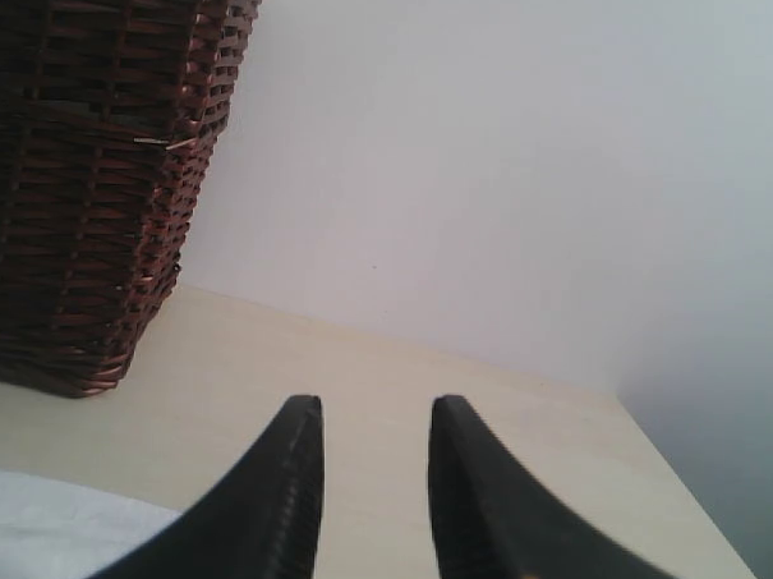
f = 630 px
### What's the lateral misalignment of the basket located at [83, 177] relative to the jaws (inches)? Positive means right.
-7.2

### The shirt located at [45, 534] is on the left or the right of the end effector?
left

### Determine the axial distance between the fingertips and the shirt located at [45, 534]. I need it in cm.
16.8

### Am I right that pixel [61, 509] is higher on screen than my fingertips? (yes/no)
No

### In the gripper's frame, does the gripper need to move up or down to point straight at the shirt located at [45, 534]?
down

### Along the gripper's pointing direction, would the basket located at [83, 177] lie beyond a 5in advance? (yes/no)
Yes

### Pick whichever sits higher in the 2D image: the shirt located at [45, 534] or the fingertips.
The fingertips

